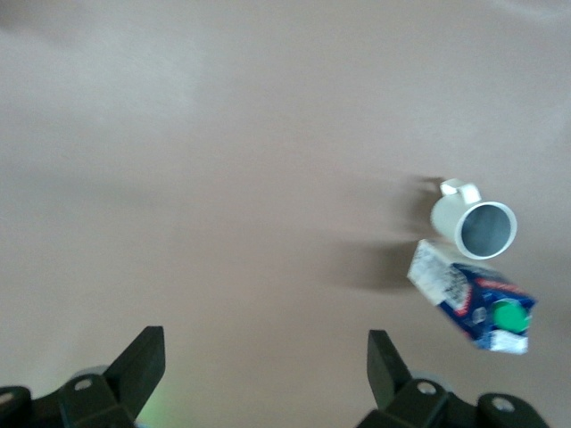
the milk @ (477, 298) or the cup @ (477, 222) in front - the milk
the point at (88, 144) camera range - 21 in
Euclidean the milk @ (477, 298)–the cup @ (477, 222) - 7 in
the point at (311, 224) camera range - 23 in
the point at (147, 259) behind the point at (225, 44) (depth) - 3 in
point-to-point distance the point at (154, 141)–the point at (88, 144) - 4 in
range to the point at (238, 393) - 26 in
